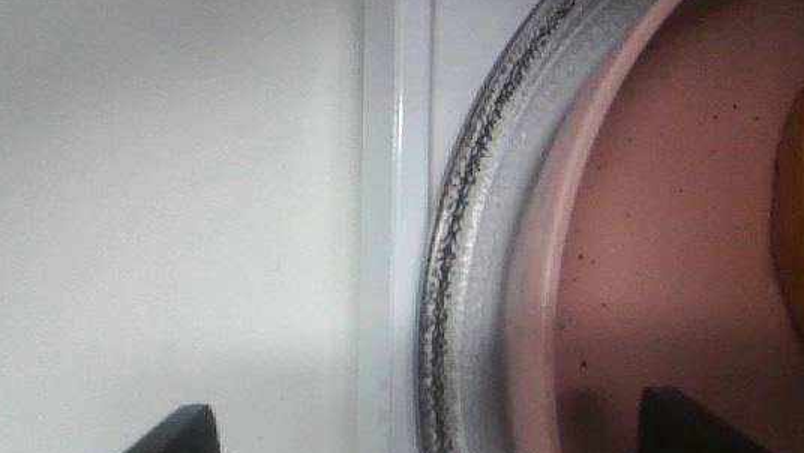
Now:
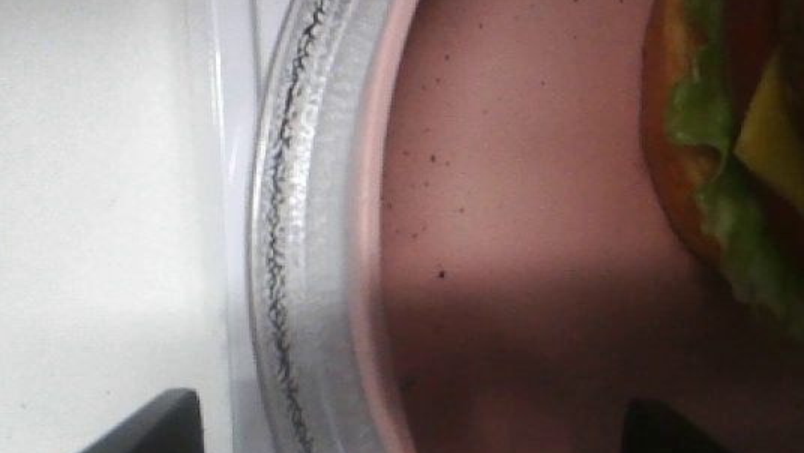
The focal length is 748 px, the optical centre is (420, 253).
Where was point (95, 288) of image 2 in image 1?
[253, 344]
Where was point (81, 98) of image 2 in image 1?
[261, 172]
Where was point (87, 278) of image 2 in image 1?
[248, 334]
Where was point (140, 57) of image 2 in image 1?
[314, 140]
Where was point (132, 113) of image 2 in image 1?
[302, 188]
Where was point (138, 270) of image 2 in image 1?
[292, 331]
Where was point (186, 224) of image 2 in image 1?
[337, 292]
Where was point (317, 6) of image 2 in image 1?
[506, 122]
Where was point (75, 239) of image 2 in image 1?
[242, 297]
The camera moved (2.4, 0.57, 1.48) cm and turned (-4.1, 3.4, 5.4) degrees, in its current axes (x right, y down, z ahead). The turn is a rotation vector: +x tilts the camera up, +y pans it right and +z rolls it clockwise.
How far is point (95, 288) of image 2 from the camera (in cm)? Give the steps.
In image 1: (253, 344)
Lens distortion: small
With the camera's turn undone = (253, 344) rotated by (4.1, -3.4, -5.4) degrees = (214, 309)
Shift in x = 214 - 95 = 119 px
Pixels from centre = 214 - 420 = -206 px
Depth = (focal length * move right - pixels from centre * move ahead) / shift = (748 * 2.4 - (-206) * 1.48) / 119 = (1795.2 - (-304.88)) / 119 = 2100.08 / 119 = 17.6 cm
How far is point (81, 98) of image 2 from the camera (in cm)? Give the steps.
In image 1: (261, 172)
Lens distortion: small
With the camera's turn undone = (261, 172) rotated by (4.1, -3.4, -5.4) degrees = (203, 134)
Shift in x = 203 - 81 = 122 px
Pixels from centre = 203 - 420 = -217 px
Depth = (focal length * move right - pixels from centre * move ahead) / shift = (748 * 2.4 - (-217) * 1.48) / 122 = (1795.2 - (-321.16)) / 122 = 2116.36 / 122 = 17.3 cm
